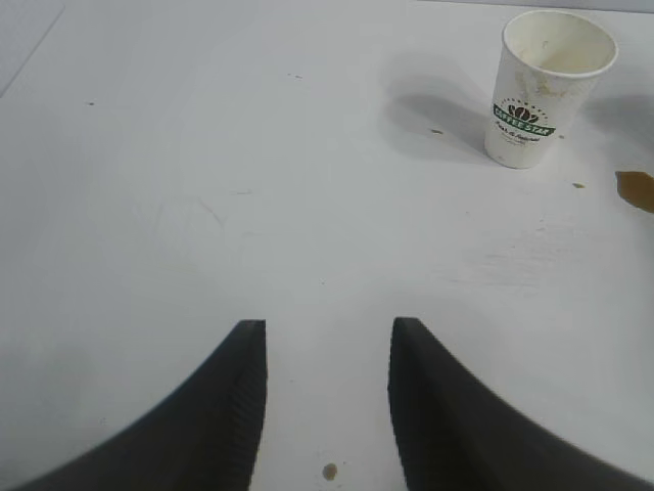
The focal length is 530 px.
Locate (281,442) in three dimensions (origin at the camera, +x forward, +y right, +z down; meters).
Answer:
(0.344, -0.033, 0.136)

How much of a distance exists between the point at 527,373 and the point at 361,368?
0.384ft

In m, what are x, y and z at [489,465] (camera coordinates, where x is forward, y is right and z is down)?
(0.065, 0.019, 0.029)

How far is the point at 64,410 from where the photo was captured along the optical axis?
35.2 centimetres

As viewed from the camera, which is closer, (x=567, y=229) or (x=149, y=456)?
(x=149, y=456)

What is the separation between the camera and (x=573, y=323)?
0.396m

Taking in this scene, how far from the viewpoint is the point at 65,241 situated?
42.8cm

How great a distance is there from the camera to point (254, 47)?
22.62 inches

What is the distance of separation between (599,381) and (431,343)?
32.5cm

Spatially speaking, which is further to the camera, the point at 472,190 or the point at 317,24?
the point at 317,24

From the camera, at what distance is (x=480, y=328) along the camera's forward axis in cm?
39.2

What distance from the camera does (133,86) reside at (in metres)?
0.535

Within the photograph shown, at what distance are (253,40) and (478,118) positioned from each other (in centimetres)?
25.8

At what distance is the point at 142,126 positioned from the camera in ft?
1.655

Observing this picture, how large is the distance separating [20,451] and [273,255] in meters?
0.211

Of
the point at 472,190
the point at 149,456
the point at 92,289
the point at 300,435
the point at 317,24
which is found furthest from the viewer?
the point at 317,24

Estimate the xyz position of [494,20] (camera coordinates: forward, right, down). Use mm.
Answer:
(609, 185, -242)

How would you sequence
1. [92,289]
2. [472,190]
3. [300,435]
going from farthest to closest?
[472,190] → [92,289] → [300,435]

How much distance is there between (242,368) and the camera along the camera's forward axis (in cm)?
9.5

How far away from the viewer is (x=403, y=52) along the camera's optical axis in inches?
22.62

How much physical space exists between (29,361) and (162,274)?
106mm

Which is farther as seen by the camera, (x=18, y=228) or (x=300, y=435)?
(x=18, y=228)

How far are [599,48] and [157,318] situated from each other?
15.21 inches
